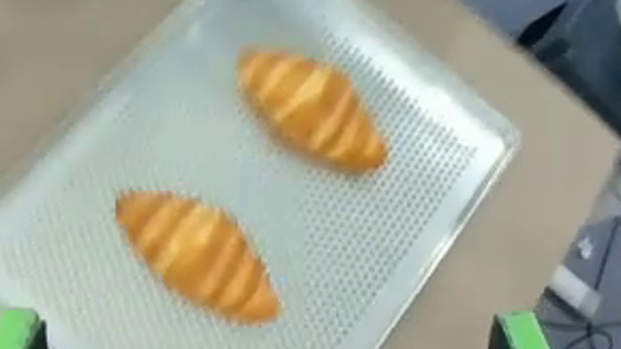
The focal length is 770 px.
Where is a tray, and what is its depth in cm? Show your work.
Location: (407, 217)
Edge pixels: (101, 94), (389, 334)
Size in pixels = √((389 - 101)² + (334 - 94)²) = 375 px
True size ≈ 30.8 cm
Distance = focal length × true size / size in pixels = 770 × 30.8 / 375 = 63.2 cm
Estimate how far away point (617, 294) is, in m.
1.612
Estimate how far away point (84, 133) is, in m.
0.620
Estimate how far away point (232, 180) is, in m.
0.631
